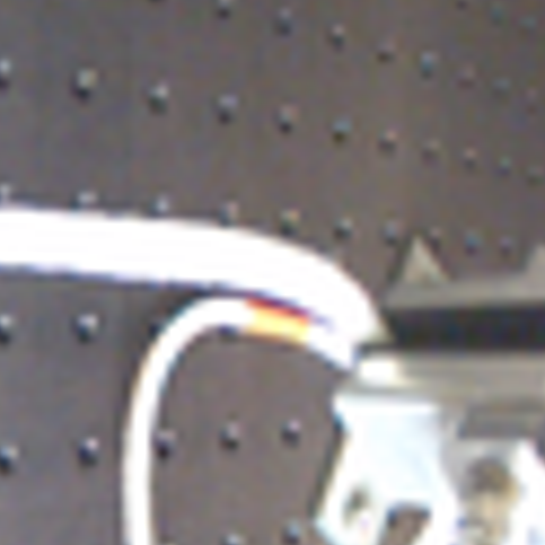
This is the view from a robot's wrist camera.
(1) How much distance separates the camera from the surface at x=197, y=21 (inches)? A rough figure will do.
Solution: 11 in
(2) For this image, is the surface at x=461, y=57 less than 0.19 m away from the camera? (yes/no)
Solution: No
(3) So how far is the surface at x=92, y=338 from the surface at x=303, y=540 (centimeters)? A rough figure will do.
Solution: 9 cm
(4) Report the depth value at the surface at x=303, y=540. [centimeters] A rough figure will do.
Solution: 29 cm
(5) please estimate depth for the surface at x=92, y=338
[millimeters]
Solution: 241 mm
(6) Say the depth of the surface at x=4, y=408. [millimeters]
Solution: 222 mm
